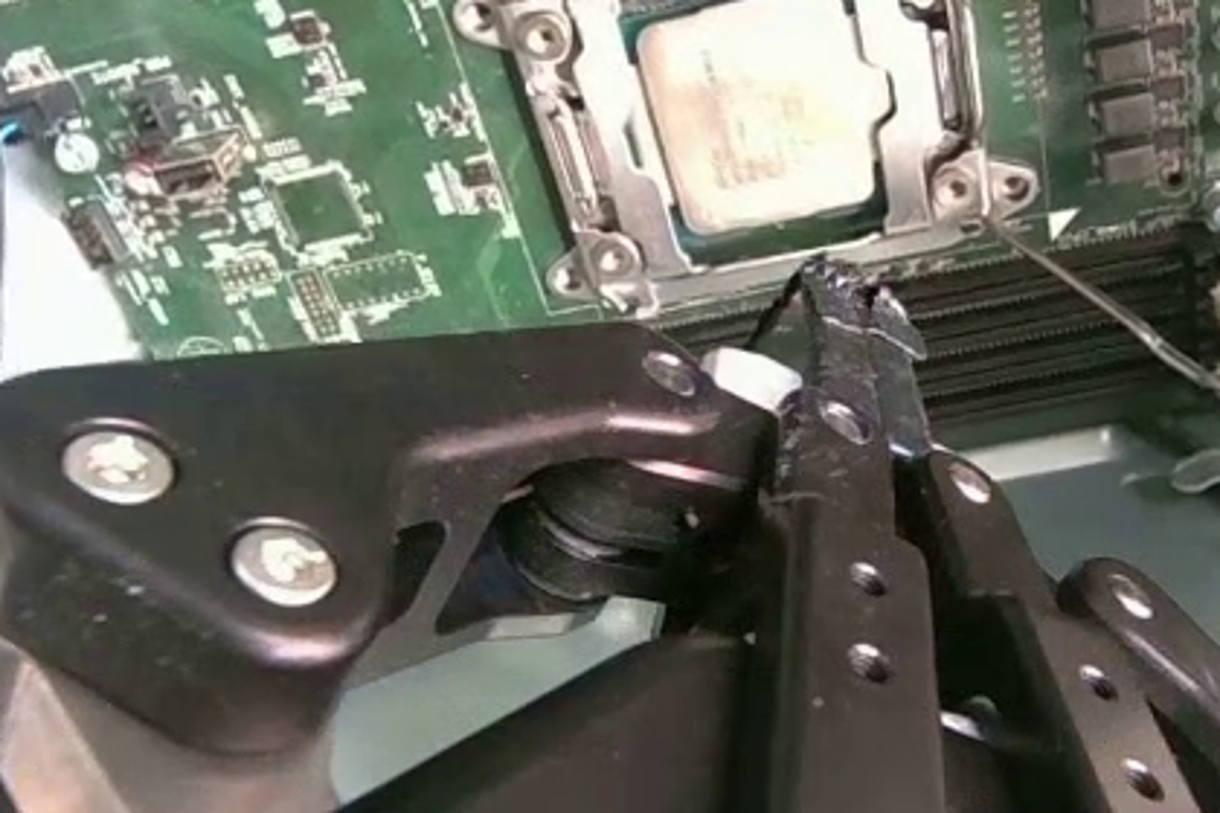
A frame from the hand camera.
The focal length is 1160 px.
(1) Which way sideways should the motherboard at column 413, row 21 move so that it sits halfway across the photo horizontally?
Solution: Right.
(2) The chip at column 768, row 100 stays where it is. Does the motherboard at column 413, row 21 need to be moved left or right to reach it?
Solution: Right.
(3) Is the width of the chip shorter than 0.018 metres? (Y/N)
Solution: N.
